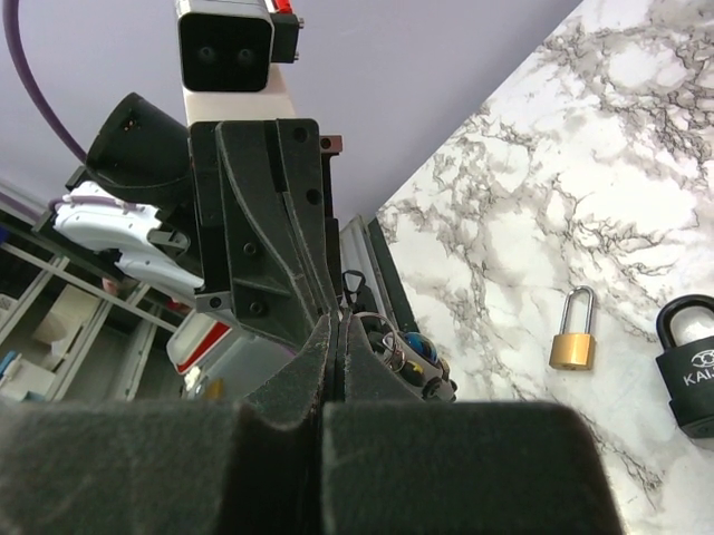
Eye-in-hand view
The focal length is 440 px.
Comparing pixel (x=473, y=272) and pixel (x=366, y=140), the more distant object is pixel (x=366, y=140).
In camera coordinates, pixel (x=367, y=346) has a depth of 114 mm.
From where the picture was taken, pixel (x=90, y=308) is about 2432 mm away.
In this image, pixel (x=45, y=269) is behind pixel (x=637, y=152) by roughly 1887 mm.
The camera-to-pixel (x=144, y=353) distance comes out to 2474 mm.
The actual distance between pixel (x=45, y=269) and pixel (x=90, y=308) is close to 305 mm.
